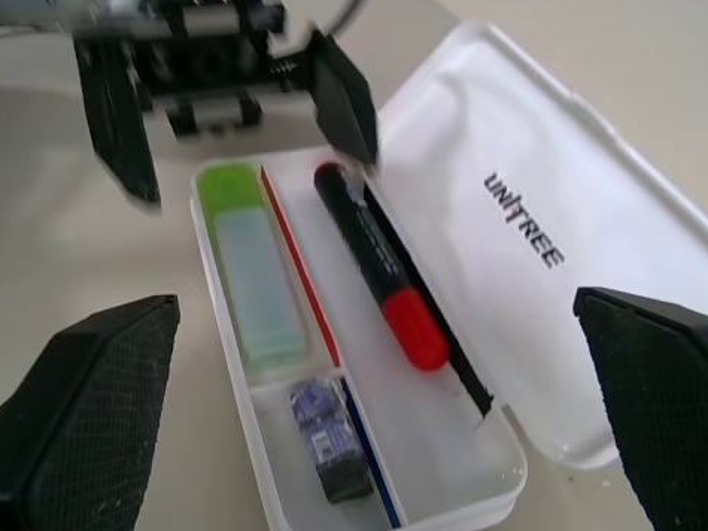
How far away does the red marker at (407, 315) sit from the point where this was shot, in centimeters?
about 22.5 cm
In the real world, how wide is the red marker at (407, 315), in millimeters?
about 15 mm
